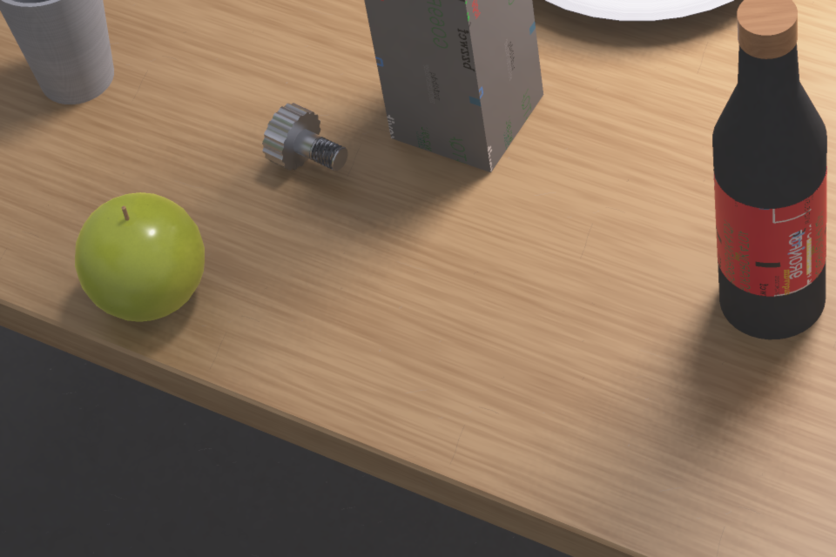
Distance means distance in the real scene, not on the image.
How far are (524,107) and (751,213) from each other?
0.237 metres

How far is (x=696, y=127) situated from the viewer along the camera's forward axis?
1514 mm

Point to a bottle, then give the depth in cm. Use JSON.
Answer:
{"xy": [770, 183], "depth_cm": 130.3}

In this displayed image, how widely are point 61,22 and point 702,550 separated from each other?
0.511m

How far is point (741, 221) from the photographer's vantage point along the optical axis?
52.61 inches

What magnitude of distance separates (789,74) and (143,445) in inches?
55.37

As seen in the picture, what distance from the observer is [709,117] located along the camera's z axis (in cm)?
151.7

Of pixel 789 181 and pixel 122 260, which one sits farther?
pixel 122 260

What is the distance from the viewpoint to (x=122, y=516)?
2.512 meters

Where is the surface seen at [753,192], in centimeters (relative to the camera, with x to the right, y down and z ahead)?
(17.6, -4.5, 131.2)

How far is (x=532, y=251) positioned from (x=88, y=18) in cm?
31.2

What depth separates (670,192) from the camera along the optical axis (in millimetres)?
1484

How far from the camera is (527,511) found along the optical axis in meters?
1.359

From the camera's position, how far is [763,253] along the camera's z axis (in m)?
1.350

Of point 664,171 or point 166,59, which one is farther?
point 166,59

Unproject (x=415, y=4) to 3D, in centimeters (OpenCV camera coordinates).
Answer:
(-0.1, -15.5, 142.2)

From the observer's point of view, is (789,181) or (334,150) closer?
(789,181)

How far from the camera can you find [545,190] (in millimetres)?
1497
